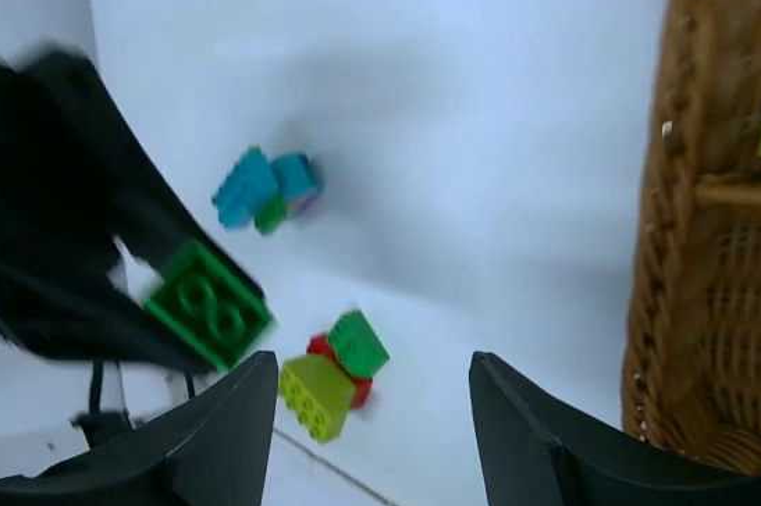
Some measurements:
Someone ordered these by distance from the lens, farthest first: the yellow-green lego at (315, 388), then the green brick at (201, 298). Is that wrong or correct?
(A) correct
(B) wrong
A

Of the two upright gridlines in a rule-of-thirds overlay, which one, right or left, is more distant from the green brick at (201, 298)?
(A) left
(B) right
B

Relative to the green brick at (201, 298), is steering to the left a move toward or away from it?
(A) toward
(B) away from
A

